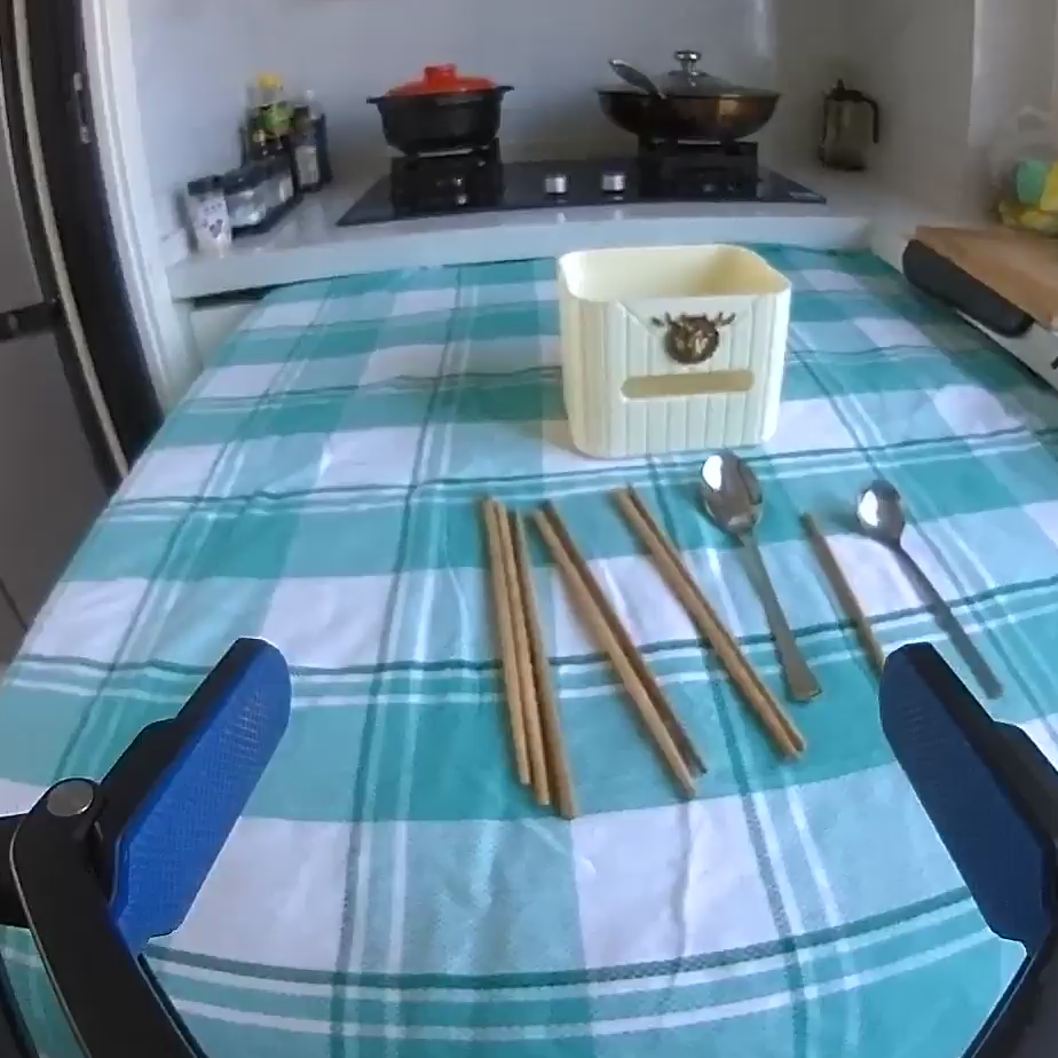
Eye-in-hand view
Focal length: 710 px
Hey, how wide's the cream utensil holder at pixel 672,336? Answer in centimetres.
roughly 16.3 cm
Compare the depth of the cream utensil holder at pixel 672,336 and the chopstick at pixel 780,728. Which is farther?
the cream utensil holder
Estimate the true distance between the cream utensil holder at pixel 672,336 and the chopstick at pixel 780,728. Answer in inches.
roughly 10.7 in
